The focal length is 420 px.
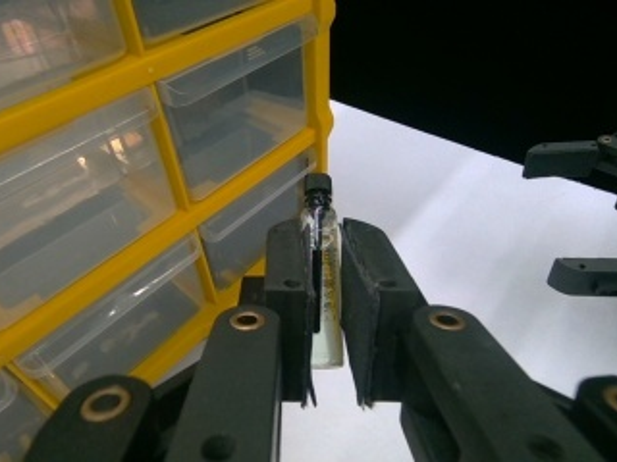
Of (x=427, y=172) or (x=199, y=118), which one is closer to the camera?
(x=199, y=118)

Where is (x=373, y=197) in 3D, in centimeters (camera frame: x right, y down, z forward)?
(6.6, -3.5, 44.1)

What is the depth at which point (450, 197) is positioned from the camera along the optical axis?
437 millimetres

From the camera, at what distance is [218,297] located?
321mm

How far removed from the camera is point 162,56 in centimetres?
19.2

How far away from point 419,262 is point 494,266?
0.206 feet

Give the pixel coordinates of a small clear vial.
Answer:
(324, 280)

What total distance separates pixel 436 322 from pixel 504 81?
110.1cm

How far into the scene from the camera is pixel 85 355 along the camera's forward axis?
244 mm

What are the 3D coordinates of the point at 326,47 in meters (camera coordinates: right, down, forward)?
(0.012, -0.124, 0.283)

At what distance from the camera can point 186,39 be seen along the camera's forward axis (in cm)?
20.1

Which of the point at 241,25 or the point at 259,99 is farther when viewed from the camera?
the point at 259,99

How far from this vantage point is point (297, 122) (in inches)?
12.01

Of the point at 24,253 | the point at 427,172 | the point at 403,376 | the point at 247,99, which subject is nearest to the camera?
the point at 403,376

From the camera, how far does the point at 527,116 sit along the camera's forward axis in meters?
1.012

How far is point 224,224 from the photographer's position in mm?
276

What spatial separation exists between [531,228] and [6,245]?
0.409 metres

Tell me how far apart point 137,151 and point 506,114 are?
1.037m
